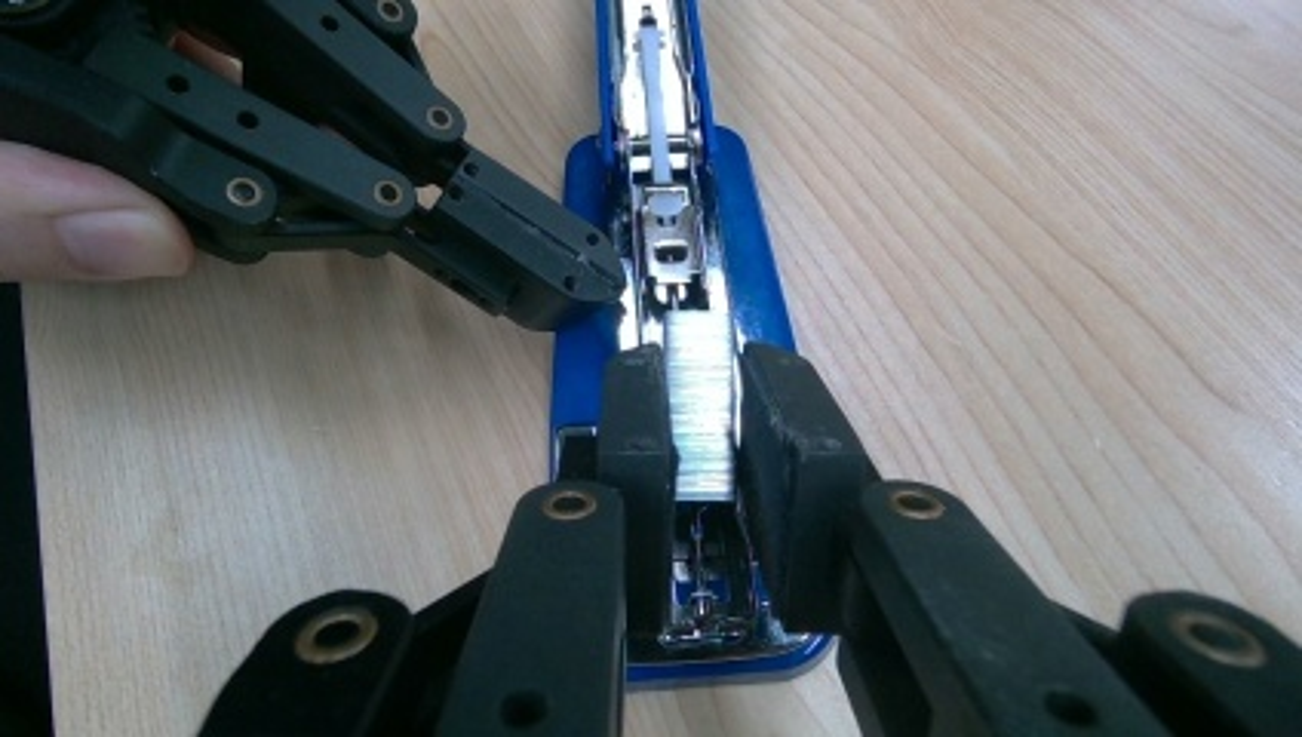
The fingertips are 42 millimeters off the table.
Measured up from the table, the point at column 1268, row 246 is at 0 millimeters.
